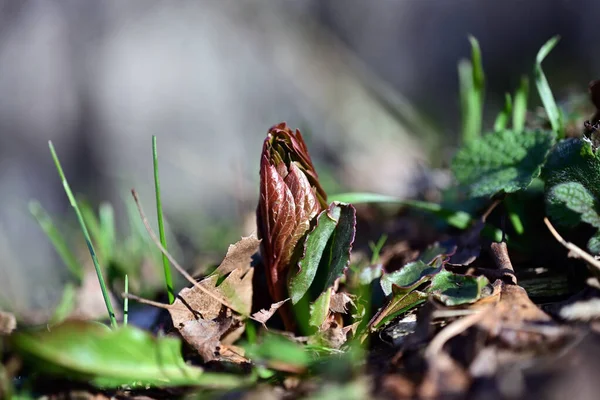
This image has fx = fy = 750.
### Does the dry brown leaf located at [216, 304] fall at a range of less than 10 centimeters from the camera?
no

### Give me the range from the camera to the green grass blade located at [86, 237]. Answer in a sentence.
The depth is 27.7 centimeters.

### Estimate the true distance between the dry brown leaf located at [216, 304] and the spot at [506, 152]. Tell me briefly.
13.4 centimeters or so.

